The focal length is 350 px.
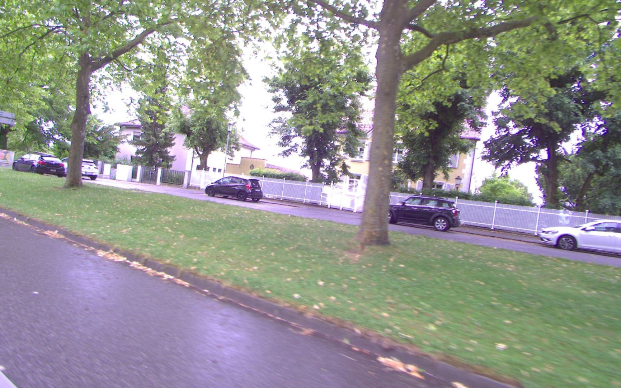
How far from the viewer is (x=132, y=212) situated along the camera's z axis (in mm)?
11274

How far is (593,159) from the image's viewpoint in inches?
727

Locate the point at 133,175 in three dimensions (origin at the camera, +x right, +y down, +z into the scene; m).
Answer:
(-17.45, -1.75, 34.86)

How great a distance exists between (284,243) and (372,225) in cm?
205

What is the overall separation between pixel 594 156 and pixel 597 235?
6.05m

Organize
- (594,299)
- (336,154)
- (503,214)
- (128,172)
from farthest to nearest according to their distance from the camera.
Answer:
(128,172) > (336,154) > (503,214) > (594,299)

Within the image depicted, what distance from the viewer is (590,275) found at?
26.4ft

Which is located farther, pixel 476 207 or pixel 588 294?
pixel 476 207

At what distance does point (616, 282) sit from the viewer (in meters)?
7.20

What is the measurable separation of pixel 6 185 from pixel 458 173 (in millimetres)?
29699

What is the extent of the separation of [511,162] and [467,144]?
241 inches

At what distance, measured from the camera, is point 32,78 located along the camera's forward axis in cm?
1861

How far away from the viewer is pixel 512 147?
23.1 m

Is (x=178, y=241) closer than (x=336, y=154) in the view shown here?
Yes

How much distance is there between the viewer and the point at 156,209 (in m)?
11.9

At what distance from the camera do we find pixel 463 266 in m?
7.26

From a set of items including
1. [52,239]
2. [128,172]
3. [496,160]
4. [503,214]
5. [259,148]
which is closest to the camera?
[52,239]

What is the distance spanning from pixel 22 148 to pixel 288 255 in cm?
4951

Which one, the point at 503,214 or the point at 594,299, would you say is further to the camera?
the point at 503,214

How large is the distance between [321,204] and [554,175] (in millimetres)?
14487

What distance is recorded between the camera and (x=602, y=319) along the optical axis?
16.5 feet

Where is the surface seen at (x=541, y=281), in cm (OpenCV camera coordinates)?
(440, 161, 675)

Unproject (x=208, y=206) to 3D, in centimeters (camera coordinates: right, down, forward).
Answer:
(-406, 47, 1411)
